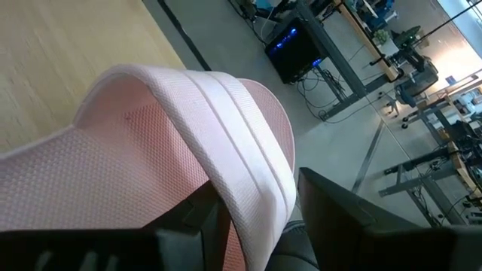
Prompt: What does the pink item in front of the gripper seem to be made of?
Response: It seems to be made of a woven or mesh-like fabric.

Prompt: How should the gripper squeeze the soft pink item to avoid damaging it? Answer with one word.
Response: Gently

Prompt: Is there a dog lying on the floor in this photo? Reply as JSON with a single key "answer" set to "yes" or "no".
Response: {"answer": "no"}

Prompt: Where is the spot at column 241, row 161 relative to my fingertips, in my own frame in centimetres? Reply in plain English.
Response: Relative to the jaws and in their own frame, the spot at column 241, row 161 is 1.2 cm left, 1.5 cm up and 1.3 cm back.

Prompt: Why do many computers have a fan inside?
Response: The fan moves air through the computer to keep its parts from overheating.

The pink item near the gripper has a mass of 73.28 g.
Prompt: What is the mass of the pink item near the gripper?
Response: 73.28 g

